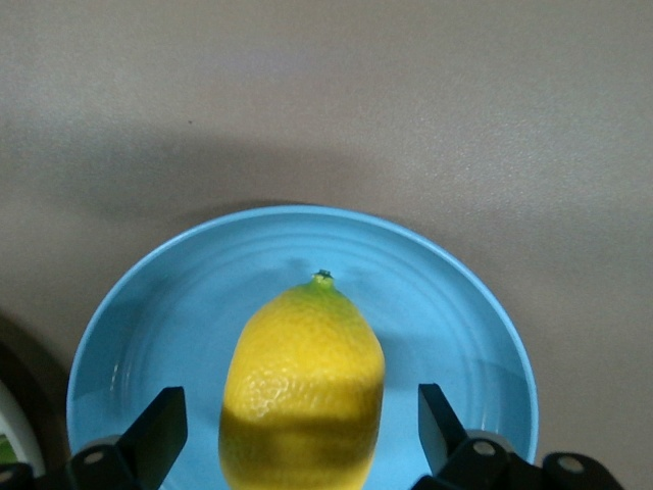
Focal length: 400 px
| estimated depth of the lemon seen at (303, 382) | 5 inches. |
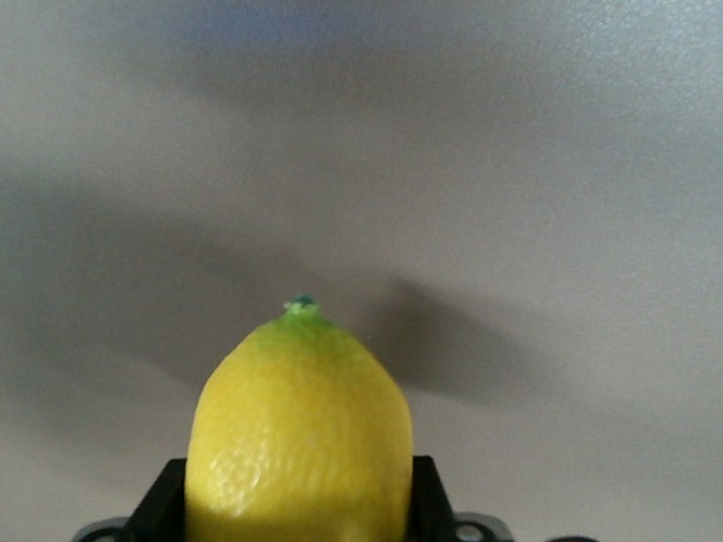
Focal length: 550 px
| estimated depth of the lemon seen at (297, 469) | 4 inches. |
